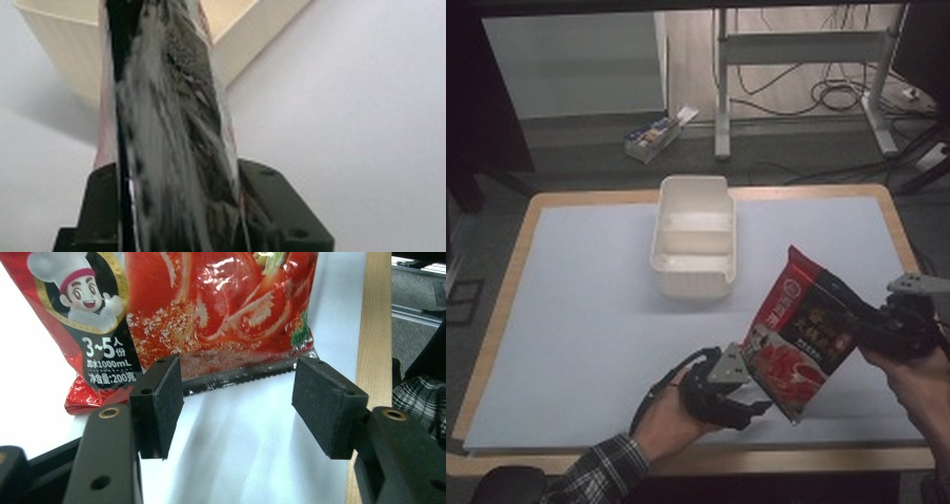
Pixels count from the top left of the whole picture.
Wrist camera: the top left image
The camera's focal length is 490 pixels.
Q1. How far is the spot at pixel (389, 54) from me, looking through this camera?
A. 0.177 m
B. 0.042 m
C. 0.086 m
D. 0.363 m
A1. D. 0.363 m

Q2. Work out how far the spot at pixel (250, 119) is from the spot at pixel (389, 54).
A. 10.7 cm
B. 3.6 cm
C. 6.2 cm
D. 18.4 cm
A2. A. 10.7 cm

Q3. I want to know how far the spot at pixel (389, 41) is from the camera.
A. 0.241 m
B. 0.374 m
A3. B. 0.374 m

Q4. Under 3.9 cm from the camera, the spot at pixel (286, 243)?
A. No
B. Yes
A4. A. No

